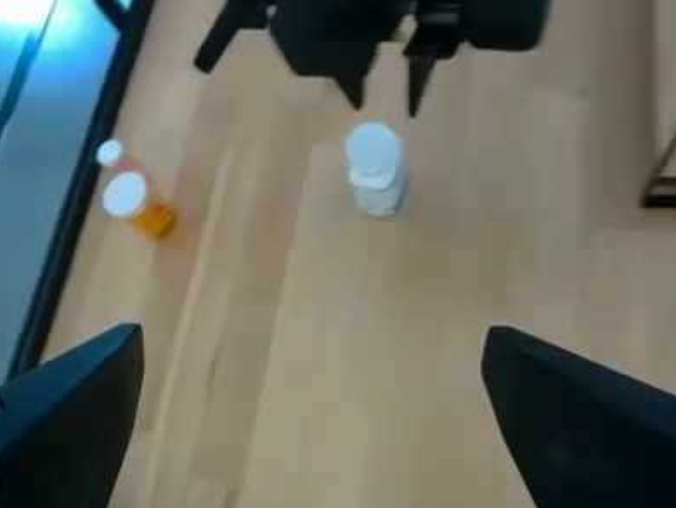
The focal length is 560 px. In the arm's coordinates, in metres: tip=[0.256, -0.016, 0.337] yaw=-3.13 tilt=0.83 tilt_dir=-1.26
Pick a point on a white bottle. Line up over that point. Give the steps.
White bottle: pixel (373, 144)
Spot straight below the gripper: (422, 481)
Error right in the image ≈ -0.003 m
Error up in the image ≈ 0.236 m
Image right, in the arm's axes = (cos(yaw), sin(yaw)) = (cos(-3.13), sin(-3.13)) = (-1.000, -0.012)
Image up, in the arm's axes = (-sin(yaw), cos(yaw)) = (0.012, -1.000)
Move = error right × image right + error up × image up = -0.003 × (-1.000, -0.012) + 0.236 × (0.012, -1.000) = (0.006, -0.236) m
Target = tip + move = (0.256, -0.016) + (0.006, -0.236) = (0.262, -0.252) m
Distance to move = √(0.006² + (-0.236)²) = 0.236 m
Lined up before moving (within 0.02 m)? 0.236 ≥ 0.02, so no
